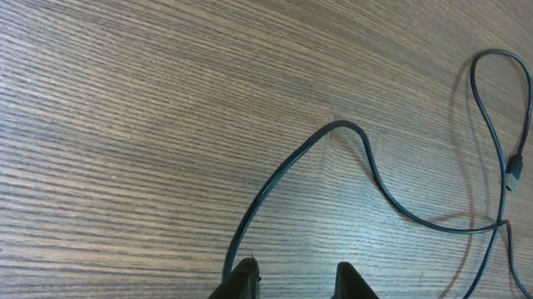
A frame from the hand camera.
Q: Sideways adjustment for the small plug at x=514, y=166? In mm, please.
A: 191 mm to the right
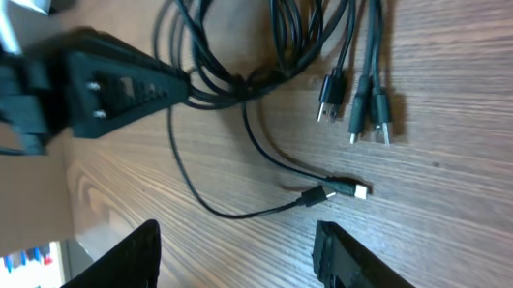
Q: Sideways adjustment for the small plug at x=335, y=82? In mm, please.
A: 56 mm to the right
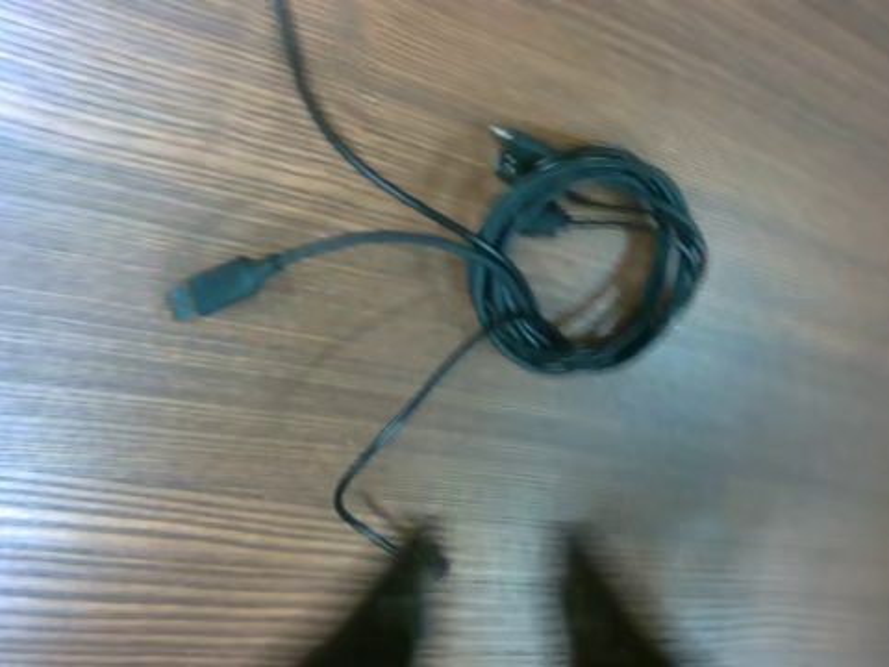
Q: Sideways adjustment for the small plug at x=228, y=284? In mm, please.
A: 95 mm to the left
